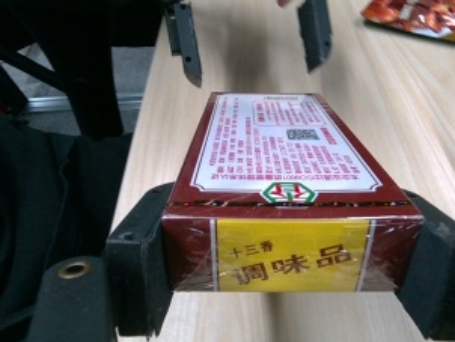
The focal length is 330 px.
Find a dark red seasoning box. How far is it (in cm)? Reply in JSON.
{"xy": [293, 219], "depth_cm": 7.2}
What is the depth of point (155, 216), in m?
0.077
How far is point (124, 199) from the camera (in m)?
0.210
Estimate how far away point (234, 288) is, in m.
0.080
